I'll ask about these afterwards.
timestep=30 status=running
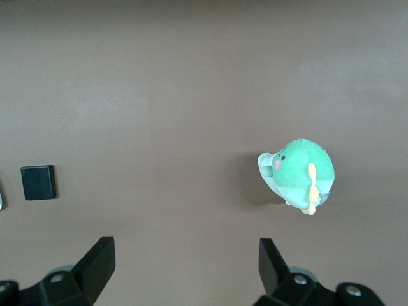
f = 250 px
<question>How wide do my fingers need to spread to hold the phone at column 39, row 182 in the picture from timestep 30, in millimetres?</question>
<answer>77</answer>
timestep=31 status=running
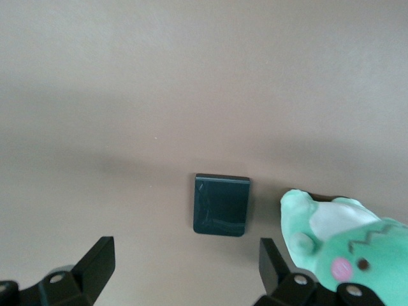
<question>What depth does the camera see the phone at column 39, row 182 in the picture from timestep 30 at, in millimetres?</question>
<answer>603</answer>
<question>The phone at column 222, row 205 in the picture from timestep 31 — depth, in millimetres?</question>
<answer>331</answer>
